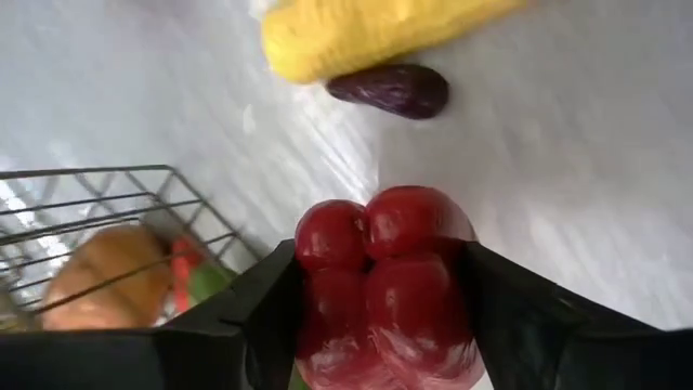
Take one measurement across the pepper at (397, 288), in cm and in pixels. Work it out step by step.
Actual size ≈ 3.9 cm
Edges: (304, 288), (460, 288)
Size in pixels = 460 - 304 = 156 px
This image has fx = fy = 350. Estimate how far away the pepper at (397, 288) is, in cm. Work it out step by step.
Depth = focal length · actual size / size in pixels = 350 · 3.9 / 156 = 8.8 cm
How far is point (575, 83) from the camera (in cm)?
15.0
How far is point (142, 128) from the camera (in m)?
0.234
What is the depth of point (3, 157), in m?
0.289
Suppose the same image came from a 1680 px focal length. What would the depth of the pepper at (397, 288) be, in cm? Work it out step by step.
Depth = focal length · actual size / size in pixels = 1680 · 3.9 / 156 = 42.0 cm
